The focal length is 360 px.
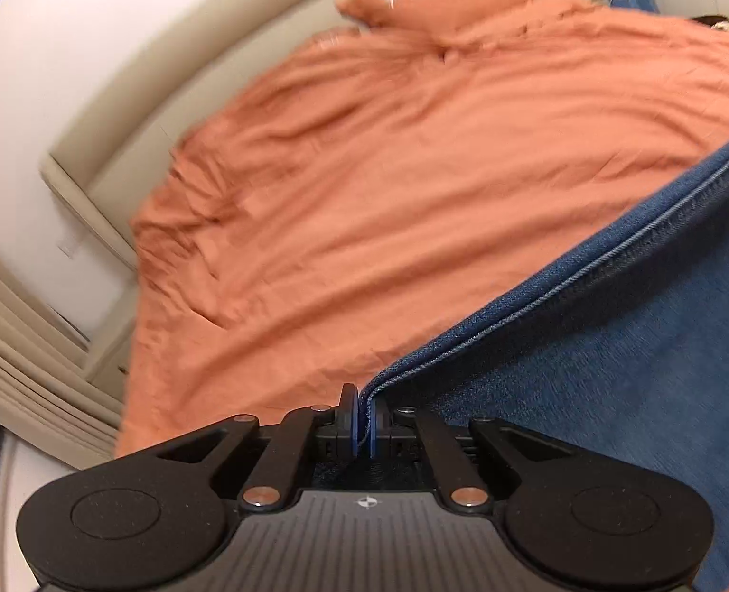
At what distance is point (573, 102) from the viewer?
401 mm

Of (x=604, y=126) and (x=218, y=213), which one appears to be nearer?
(x=604, y=126)

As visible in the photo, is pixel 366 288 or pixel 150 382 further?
pixel 150 382

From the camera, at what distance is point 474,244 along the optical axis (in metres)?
0.324

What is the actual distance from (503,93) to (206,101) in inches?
35.69

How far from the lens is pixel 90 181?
91.2 centimetres

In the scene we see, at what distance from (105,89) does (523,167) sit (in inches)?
48.97

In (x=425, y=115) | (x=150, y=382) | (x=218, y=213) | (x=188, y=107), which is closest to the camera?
(x=150, y=382)

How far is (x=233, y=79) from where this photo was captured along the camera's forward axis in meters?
0.936

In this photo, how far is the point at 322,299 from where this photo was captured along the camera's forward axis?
1.201 ft

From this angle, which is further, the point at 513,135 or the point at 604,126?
the point at 513,135

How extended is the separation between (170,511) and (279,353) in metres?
0.318

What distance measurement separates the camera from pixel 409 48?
0.751m

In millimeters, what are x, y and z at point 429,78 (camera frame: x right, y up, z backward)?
(140, 474, -659)

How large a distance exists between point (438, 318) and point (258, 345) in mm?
203

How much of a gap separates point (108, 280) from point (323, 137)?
1110 mm

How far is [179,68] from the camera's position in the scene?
857 mm

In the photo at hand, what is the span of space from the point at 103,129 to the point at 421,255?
1176 mm

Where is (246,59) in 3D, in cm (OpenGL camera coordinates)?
(-38.2, 77.2, -91.9)

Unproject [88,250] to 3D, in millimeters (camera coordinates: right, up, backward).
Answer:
(-1101, 194, -1096)

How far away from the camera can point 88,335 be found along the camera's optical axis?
125.0cm

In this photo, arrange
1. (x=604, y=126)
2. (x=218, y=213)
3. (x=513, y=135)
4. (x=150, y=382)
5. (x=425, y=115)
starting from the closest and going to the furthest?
(x=604, y=126) → (x=513, y=135) → (x=150, y=382) → (x=425, y=115) → (x=218, y=213)

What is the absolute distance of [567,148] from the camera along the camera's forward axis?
344 millimetres
